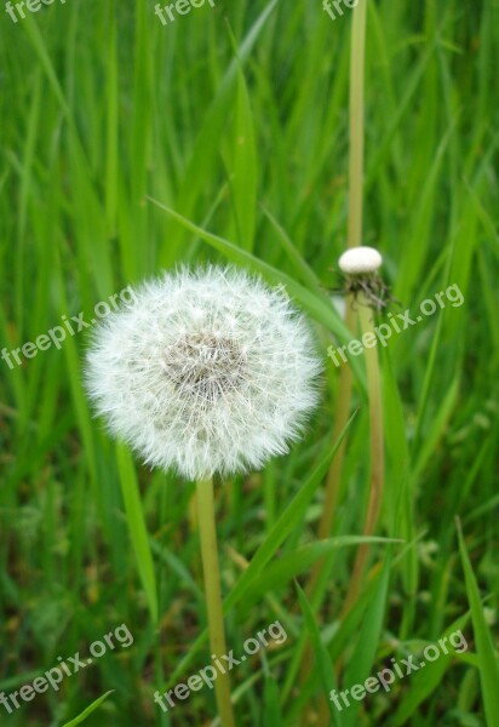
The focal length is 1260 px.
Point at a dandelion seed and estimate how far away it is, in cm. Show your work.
Position in the image: (205, 371)
Edge pixels: (86, 371), (319, 371)
Span in the image = 319 - 86 = 233 px
Real span ≈ 4.5 cm
Depth = focal length * real span / span in the image = 1260 * 4.5 / 233 = 24.3 cm
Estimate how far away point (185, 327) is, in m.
0.245
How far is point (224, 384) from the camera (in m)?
0.239
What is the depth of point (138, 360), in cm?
24.8
